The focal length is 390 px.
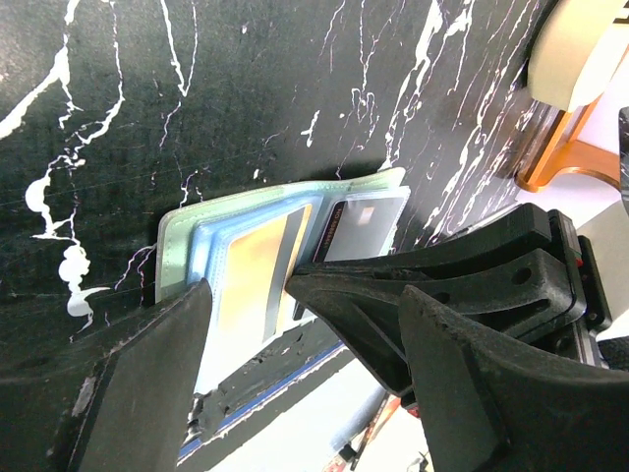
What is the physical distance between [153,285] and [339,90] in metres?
0.108

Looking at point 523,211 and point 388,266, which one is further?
point 388,266

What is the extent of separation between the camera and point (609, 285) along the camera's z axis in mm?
139

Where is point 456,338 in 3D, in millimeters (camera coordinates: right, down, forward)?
(35, 23, 89)

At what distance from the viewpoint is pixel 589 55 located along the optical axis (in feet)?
0.904

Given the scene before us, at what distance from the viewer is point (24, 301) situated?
10.9 centimetres

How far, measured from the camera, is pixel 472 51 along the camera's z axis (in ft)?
0.767

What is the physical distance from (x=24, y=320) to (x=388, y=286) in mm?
135

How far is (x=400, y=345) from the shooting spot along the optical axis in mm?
181

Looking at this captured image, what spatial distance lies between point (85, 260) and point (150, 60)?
2.42 inches

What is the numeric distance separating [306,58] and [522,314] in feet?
0.393

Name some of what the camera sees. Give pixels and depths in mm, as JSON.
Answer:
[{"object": "yellow card", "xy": [251, 265], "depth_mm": 166}]

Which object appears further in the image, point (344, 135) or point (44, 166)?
point (344, 135)

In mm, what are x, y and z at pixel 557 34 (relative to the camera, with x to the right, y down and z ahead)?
(188, -153, 286)

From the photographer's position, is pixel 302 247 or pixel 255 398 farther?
pixel 255 398

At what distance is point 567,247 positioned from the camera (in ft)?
0.484

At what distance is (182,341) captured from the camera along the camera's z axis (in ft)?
0.381

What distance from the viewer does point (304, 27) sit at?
0.425 feet
